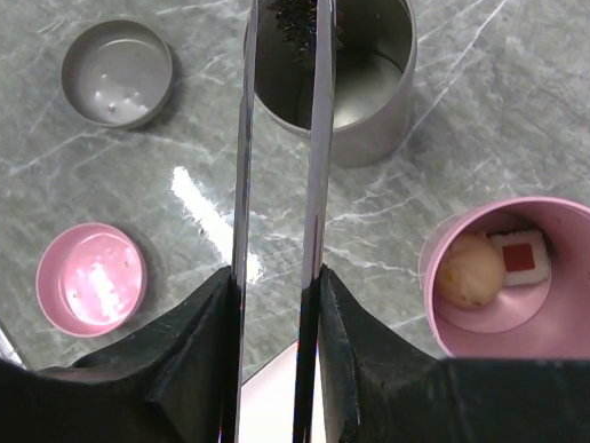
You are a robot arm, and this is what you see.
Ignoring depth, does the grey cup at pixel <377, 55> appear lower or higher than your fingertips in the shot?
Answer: Higher
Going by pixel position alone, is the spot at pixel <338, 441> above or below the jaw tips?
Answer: Below
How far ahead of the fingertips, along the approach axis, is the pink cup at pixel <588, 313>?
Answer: ~0.054 m
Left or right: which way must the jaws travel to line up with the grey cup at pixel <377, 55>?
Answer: Right
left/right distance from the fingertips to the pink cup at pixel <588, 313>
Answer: Right: 0.189 m
